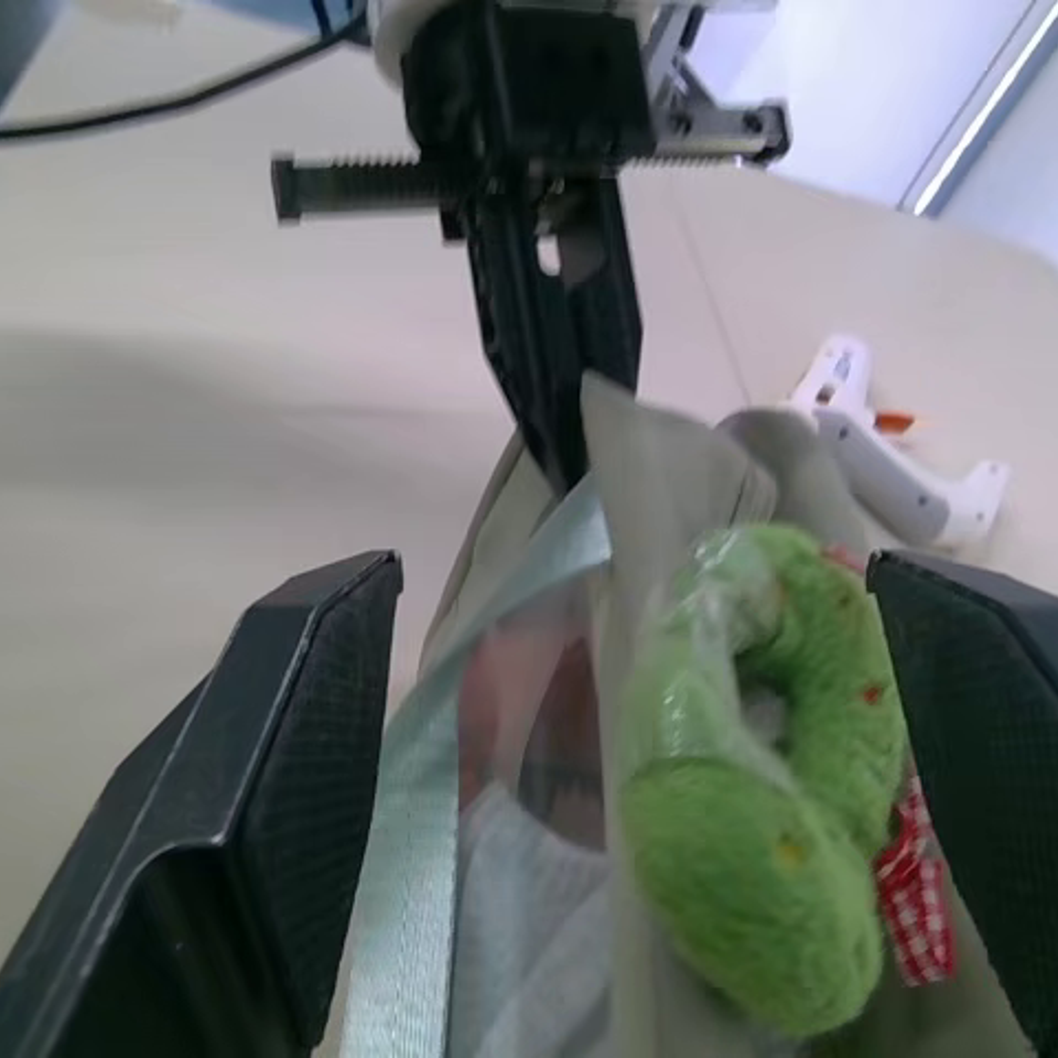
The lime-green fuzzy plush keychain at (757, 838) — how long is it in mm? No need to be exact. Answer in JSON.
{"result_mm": 67}
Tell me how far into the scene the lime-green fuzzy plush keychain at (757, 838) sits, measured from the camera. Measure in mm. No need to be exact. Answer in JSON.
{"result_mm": 97}
